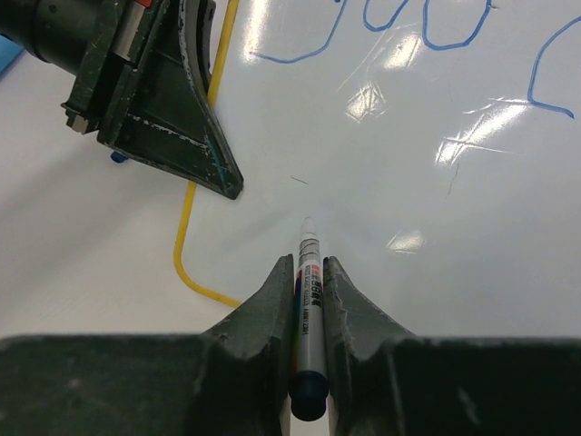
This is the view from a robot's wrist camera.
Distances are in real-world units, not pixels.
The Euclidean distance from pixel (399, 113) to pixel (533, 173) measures 0.083m.
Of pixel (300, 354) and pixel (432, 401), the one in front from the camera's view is pixel (432, 401).
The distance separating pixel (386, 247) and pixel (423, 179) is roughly 0.050m.
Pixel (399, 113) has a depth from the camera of 0.225m.
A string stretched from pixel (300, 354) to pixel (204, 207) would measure 0.196m.
